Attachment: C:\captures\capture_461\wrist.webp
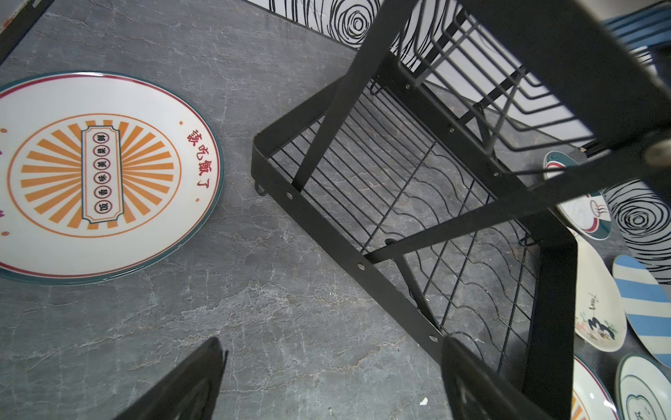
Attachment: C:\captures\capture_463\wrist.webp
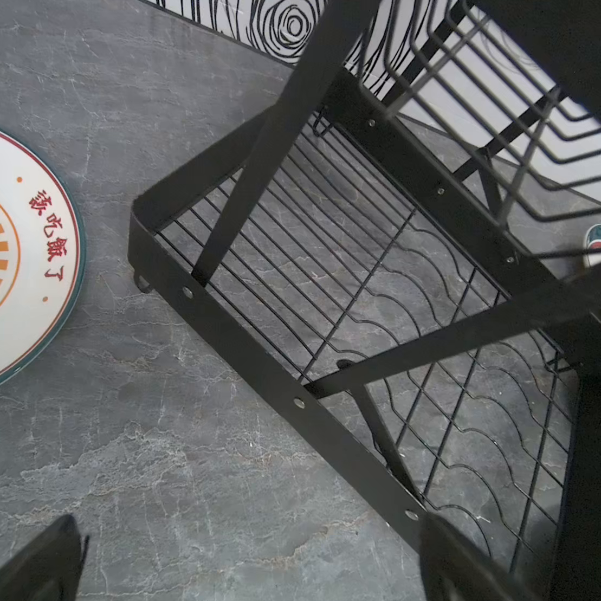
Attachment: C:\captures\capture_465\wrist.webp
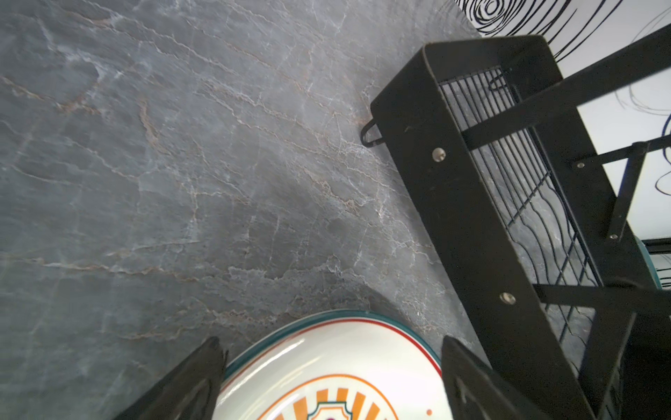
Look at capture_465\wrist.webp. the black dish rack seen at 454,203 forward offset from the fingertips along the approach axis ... 2.9 inches
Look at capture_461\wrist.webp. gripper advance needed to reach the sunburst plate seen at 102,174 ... 6.3 inches
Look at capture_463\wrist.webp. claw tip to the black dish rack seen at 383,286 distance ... 11.2 inches
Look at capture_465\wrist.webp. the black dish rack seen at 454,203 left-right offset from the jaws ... right 3.1 inches
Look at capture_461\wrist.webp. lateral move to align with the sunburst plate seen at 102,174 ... left 8.7 inches
